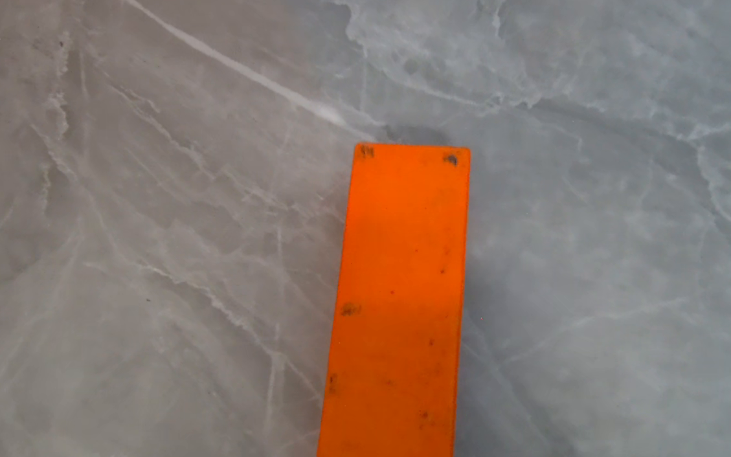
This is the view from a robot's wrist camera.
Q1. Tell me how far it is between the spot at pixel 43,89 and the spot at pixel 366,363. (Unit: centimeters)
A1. It's about 14 centimeters.

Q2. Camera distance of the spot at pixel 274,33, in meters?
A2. Roughly 0.15 meters from the viewpoint.

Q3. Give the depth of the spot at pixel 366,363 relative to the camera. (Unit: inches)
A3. Estimated at 4 inches.

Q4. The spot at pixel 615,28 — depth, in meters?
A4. Maybe 0.13 meters.

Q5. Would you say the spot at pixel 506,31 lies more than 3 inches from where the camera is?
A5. yes

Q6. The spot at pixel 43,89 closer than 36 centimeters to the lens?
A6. yes

